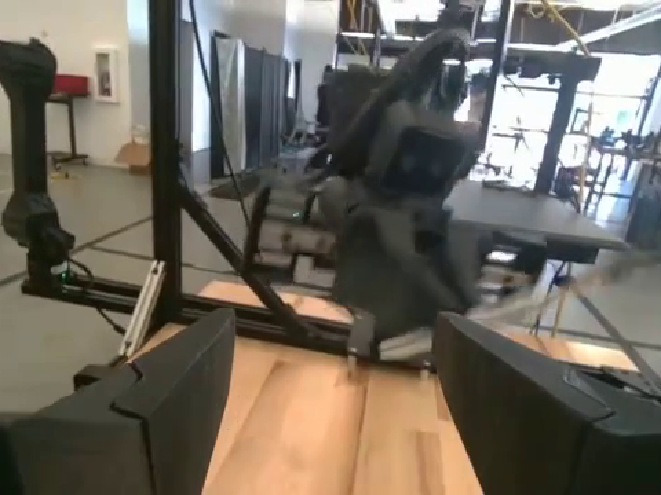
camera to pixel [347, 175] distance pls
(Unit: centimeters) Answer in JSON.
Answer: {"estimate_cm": 30.3}
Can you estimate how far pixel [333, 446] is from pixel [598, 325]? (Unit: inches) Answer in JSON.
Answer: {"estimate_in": 113.1}
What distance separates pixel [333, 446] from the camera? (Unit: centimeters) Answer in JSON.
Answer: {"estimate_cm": 51.0}
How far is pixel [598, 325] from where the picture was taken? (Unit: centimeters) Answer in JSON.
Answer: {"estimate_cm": 285.2}
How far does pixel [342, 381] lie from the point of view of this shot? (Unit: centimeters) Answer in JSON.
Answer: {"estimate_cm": 62.6}
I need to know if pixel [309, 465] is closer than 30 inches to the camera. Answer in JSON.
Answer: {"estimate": true}
